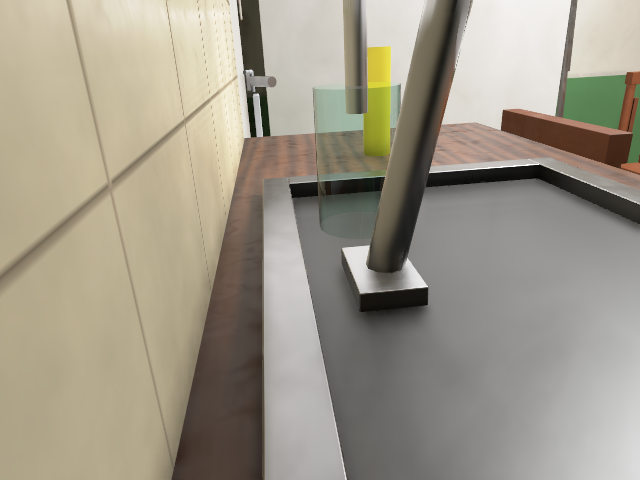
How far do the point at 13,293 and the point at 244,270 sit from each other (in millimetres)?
368

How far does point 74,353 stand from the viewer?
14.8 centimetres

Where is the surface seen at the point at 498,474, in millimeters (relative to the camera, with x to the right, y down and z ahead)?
(92, 121, 239)

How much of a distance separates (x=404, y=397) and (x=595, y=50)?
367.8 cm

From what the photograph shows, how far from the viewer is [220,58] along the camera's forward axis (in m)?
0.741

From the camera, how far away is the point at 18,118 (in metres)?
0.127

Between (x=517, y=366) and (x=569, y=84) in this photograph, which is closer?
(x=517, y=366)

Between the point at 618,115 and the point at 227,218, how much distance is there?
3.641 meters

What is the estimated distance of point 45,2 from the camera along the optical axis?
149mm

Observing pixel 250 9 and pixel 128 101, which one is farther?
pixel 250 9

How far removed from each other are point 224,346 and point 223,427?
86 mm

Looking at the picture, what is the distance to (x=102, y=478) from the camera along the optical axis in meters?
0.160

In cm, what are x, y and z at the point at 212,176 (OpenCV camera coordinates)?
(-12.0, -7.1, 51.8)

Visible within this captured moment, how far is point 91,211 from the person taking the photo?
171 mm

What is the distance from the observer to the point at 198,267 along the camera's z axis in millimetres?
381

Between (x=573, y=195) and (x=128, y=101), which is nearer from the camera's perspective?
(x=128, y=101)

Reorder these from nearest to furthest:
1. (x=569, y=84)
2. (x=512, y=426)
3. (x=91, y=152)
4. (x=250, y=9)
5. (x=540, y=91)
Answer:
(x=91, y=152)
(x=512, y=426)
(x=540, y=91)
(x=250, y=9)
(x=569, y=84)

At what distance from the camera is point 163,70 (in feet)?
1.031

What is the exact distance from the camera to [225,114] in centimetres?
74.2

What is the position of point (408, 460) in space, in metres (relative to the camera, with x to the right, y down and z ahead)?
(0.048, 0.119, 0.250)

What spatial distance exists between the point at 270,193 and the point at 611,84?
3.498m

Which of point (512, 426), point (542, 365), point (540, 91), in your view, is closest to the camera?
point (512, 426)

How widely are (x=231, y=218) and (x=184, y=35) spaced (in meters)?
0.275
